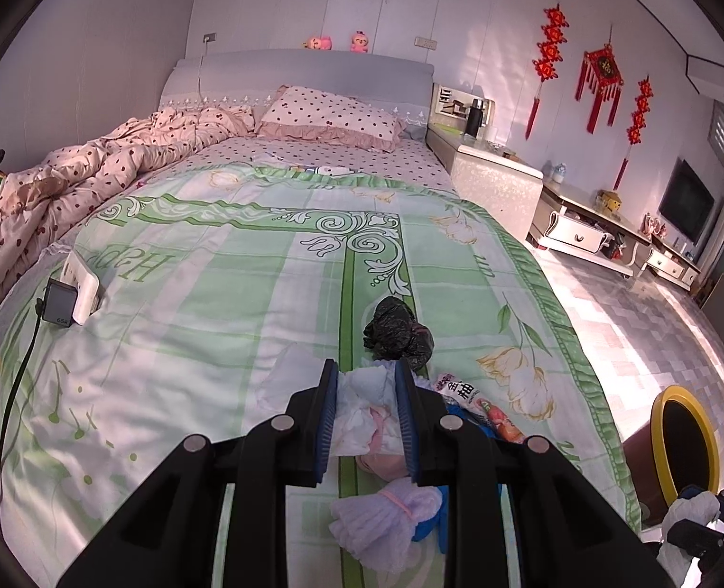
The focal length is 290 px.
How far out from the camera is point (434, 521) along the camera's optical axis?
17.2 cm

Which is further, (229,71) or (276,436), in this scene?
(229,71)

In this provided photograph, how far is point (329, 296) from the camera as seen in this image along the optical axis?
15.59 inches

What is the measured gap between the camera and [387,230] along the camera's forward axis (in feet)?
1.79

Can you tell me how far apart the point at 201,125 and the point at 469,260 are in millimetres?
1477

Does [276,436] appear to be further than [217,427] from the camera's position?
No

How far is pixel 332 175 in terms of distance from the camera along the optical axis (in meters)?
0.92

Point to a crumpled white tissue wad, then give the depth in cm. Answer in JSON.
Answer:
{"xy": [366, 403], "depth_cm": 11.6}

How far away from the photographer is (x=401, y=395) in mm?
103

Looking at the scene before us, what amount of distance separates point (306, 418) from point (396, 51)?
2.38 meters

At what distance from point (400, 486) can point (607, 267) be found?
2856 millimetres

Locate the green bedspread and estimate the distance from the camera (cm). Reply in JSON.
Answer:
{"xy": [224, 280], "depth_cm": 38.8}

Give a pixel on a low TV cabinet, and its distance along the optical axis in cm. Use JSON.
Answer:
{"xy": [580, 232], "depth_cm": 169.1}

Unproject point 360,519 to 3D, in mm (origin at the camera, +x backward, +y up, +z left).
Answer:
(-147, -146, 2)

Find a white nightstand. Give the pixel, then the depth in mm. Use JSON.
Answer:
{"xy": [499, 185], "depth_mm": 1113}

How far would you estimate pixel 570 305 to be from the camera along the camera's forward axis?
4.520 ft

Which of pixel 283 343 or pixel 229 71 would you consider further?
pixel 229 71

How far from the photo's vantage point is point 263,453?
0.07 m

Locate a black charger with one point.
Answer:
(59, 304)

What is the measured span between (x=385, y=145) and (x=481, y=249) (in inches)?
41.47

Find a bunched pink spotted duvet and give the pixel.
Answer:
(81, 175)

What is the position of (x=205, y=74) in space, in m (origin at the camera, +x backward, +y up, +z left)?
(-1.439, 1.595, 1.150)

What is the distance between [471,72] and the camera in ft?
5.35
